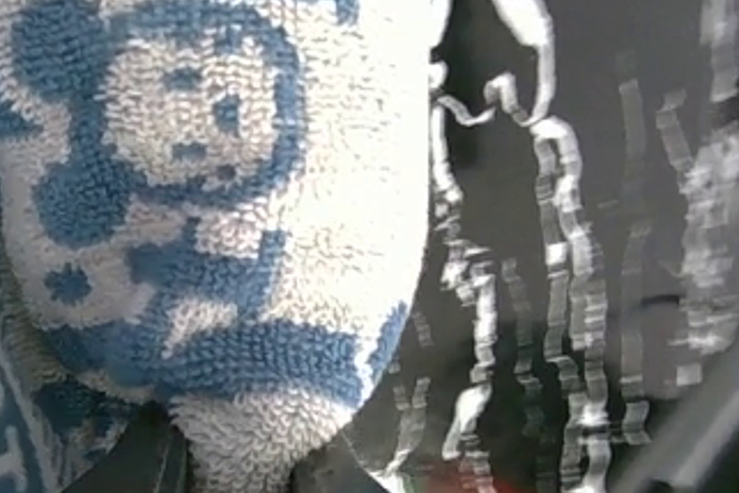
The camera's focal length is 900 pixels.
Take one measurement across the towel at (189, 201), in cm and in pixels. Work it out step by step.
Physical size ~ 5.8 cm
Edge pixels: (3, 201), (427, 201)
Apparent size = 427 - 3 = 424 px
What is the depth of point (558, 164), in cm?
26.2
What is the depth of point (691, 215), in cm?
34.0
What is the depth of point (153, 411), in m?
0.128
